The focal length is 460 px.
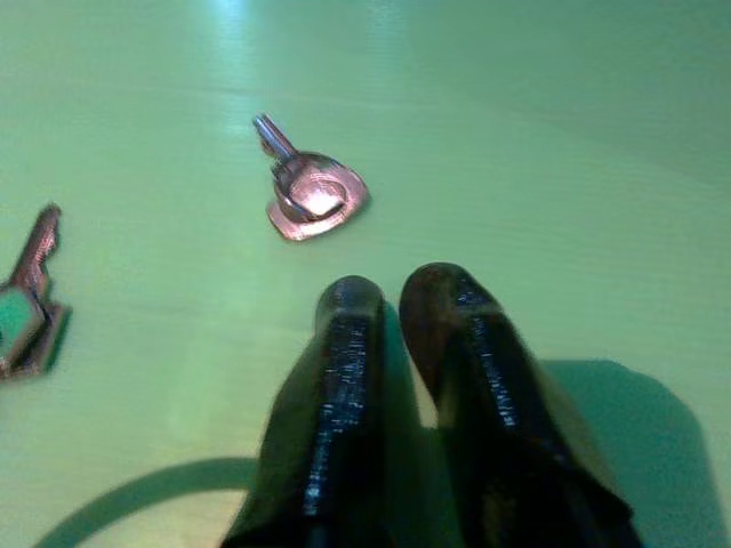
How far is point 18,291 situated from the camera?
11.1 cm

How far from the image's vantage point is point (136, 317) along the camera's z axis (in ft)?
0.362

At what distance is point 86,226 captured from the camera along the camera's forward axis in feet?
0.418

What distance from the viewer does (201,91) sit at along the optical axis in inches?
6.25

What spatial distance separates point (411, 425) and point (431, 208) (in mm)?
62

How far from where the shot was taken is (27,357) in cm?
10.3

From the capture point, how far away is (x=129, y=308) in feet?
0.368

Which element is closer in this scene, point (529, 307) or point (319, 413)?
point (319, 413)

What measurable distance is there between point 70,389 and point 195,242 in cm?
4.5

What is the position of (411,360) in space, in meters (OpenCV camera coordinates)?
(0.010, 0.021, 0.103)

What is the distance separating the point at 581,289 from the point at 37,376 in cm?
12.6

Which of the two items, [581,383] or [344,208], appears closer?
[581,383]

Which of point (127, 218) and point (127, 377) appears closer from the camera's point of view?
point (127, 377)

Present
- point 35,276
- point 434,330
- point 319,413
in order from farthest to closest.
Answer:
point 35,276, point 434,330, point 319,413

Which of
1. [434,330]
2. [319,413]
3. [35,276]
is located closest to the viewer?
[319,413]

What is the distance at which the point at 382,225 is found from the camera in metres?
0.123

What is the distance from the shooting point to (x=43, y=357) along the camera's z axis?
0.103m

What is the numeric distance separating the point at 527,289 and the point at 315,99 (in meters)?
0.093

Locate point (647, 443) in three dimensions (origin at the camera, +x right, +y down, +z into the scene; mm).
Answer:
(55, 35, 91)

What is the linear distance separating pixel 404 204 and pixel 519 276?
0.037 meters

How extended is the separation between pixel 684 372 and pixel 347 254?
0.079 meters

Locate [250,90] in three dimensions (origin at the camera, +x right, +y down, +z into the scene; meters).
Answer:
(-0.039, -0.060, 0.158)

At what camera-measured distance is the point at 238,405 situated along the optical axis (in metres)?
0.096
